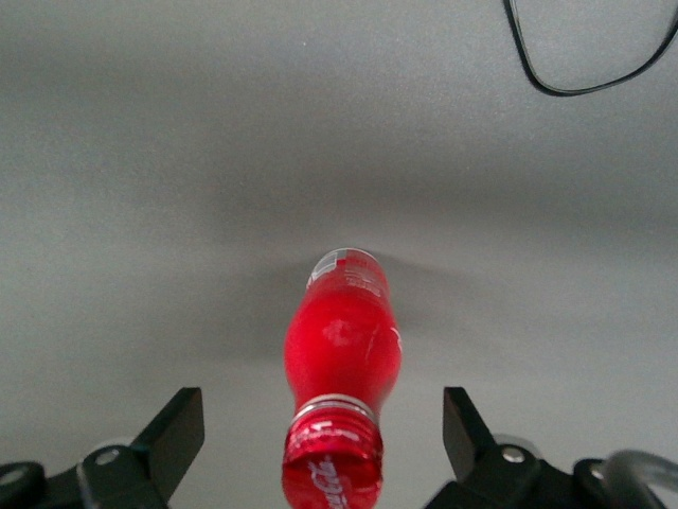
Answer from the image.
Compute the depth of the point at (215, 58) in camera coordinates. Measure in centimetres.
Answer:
25.2
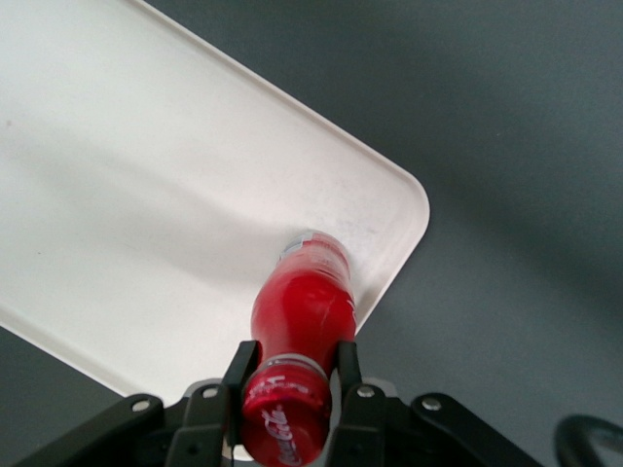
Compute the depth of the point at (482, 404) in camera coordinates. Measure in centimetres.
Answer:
30.7
